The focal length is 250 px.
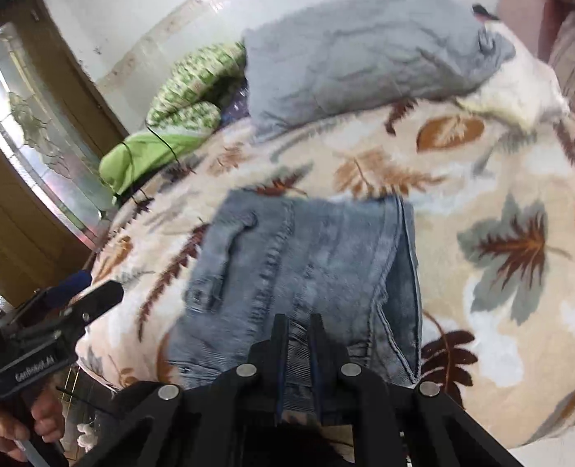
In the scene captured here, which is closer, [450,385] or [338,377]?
[338,377]

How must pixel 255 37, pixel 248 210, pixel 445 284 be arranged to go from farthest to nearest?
pixel 255 37
pixel 248 210
pixel 445 284

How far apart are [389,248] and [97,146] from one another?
1335mm

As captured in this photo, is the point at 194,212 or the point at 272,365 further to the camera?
the point at 194,212

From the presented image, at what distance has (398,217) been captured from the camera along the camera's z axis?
20.9 cm

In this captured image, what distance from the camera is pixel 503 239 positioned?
0.607 feet

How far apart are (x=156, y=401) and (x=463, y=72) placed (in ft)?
1.931

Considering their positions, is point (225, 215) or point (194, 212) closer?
point (225, 215)

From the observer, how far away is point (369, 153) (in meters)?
0.381

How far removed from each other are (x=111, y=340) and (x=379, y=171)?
1.677ft

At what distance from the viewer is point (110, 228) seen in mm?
625

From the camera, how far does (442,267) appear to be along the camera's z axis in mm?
202

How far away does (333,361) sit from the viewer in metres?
0.084

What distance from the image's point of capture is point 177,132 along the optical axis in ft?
2.093

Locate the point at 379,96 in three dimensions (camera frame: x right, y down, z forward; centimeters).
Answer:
(18.7, -28.9, 44.6)

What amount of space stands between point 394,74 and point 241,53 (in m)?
0.467

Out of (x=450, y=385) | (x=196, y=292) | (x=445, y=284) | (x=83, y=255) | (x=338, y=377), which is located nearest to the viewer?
(x=338, y=377)

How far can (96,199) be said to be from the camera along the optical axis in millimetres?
936

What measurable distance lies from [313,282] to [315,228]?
0.055 meters

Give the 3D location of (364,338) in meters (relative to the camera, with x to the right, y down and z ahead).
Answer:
(0.054, 0.073, 0.161)

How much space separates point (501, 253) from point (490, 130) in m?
0.277

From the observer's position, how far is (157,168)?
0.664m

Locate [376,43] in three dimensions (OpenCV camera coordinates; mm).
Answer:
(178, -396, 390)
